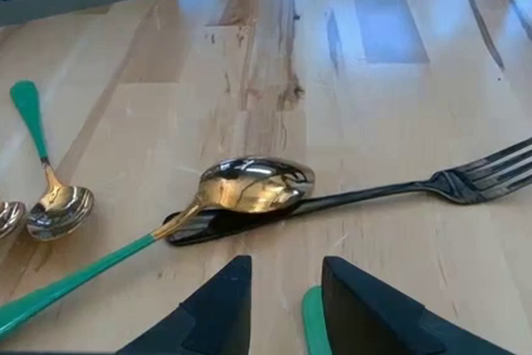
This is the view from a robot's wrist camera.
Operator: Which way to the dark fork at (463, 180) from the tool tip, left or right?
Robot: Right.
Operator: How much distance separates the camera from the gold bowl at (255, 185)? I need it in cm.
Robot: Around 19.8 centimeters.
Operator: If I wanted my jaws lined up with the gold bowl at (255, 185), how far would I slide sideways? I need it in cm.
Robot: Left 0.3 centimeters.
